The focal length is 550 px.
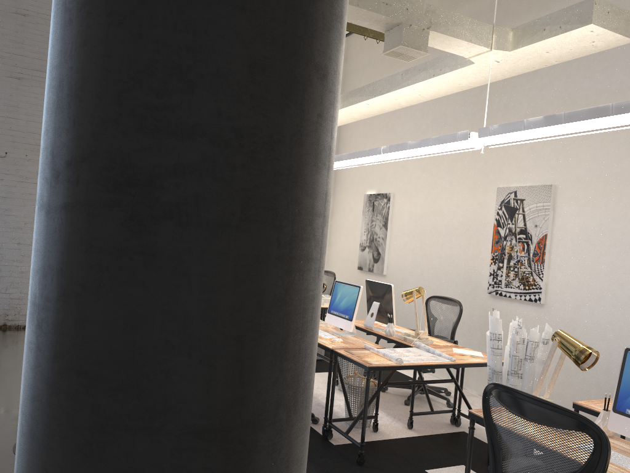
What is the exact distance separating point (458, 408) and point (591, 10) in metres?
3.35

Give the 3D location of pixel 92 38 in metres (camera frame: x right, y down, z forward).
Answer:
(-0.33, -0.30, 0.80)

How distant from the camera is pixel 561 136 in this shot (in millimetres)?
3536

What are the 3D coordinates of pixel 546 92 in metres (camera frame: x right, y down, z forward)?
(2.37, -1.56, 5.59)

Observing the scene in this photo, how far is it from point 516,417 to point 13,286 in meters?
7.14

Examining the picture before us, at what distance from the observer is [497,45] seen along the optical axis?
4.03 metres

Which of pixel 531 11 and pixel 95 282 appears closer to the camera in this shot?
pixel 95 282

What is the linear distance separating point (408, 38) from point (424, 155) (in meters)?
1.25

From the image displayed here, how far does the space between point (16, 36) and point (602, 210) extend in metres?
7.37

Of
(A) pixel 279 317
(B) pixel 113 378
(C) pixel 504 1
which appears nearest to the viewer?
(B) pixel 113 378

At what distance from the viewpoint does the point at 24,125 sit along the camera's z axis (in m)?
7.33

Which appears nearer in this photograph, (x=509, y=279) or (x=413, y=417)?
(x=413, y=417)

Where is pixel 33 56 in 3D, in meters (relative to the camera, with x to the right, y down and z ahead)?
(-3.79, -2.53, 7.34)

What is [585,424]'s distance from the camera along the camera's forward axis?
1.92 m

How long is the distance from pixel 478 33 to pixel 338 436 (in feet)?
10.8

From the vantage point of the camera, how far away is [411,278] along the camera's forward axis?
7367 mm

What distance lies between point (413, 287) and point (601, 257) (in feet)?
9.02

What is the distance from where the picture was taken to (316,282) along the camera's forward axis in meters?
0.96

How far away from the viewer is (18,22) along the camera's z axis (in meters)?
7.24

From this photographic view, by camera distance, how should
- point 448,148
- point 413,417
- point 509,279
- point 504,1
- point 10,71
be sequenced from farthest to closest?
point 10,71 → point 504,1 → point 509,279 → point 413,417 → point 448,148

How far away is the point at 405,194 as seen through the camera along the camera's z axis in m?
7.63

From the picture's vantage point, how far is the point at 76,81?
815 millimetres

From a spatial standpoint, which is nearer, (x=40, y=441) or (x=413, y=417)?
(x=40, y=441)
